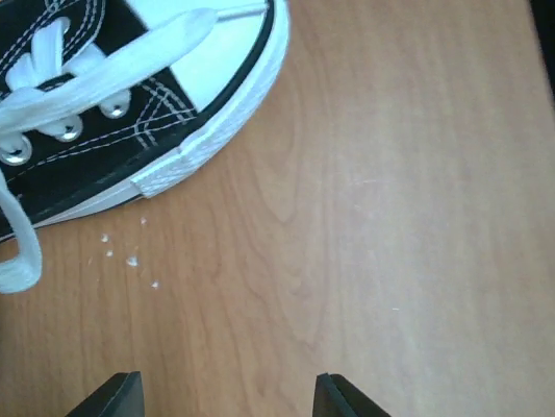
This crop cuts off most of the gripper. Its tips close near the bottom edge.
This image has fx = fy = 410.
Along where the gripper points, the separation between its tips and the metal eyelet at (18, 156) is 4.8 centimetres.
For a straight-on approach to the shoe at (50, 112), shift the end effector 5.2 centimetres to the left and 5.9 centimetres up.
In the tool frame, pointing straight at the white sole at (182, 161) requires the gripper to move up.
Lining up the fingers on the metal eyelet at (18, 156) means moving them 6.2 centimetres to the left and 4.7 centimetres up.
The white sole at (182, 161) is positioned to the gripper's left.
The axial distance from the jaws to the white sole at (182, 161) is 7.3 centimetres.
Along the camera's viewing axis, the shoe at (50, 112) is 11.7 centimetres out.
